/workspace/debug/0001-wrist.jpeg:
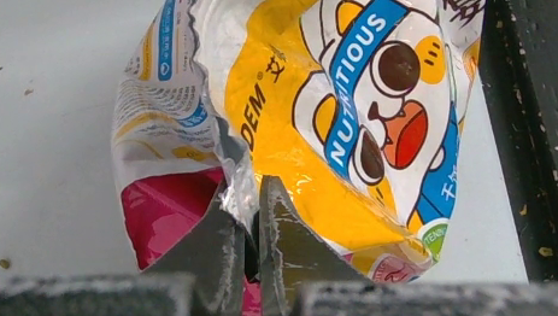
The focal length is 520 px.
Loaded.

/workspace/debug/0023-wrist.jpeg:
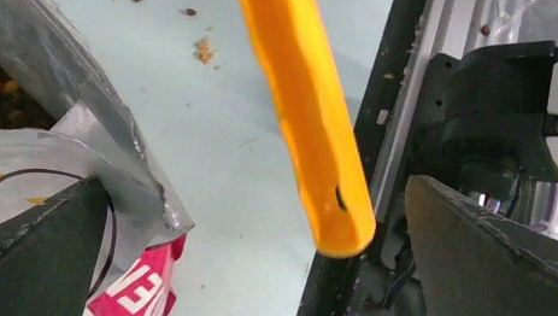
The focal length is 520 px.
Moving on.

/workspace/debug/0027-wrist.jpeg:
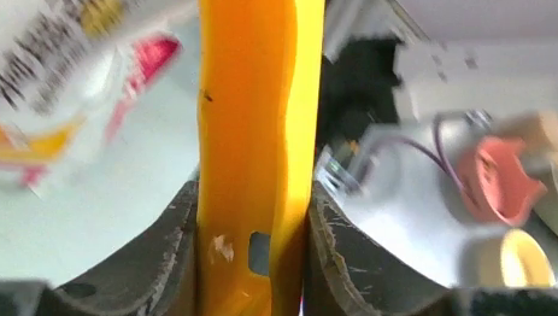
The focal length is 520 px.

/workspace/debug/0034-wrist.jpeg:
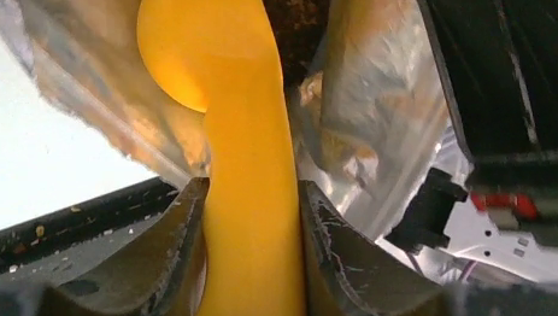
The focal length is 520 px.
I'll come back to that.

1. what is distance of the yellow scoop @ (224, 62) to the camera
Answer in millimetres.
152 millimetres
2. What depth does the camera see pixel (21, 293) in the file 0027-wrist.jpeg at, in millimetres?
35 millimetres
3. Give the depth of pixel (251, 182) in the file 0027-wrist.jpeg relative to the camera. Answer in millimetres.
105 millimetres
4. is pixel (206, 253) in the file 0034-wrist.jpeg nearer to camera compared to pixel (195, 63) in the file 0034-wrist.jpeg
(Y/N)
Y
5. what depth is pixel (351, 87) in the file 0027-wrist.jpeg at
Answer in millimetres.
487 millimetres
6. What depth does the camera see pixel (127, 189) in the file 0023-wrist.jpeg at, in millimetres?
151 millimetres
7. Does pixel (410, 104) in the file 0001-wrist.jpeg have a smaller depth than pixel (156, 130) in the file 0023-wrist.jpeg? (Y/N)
Y
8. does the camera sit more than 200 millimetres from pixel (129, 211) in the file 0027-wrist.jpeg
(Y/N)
Y
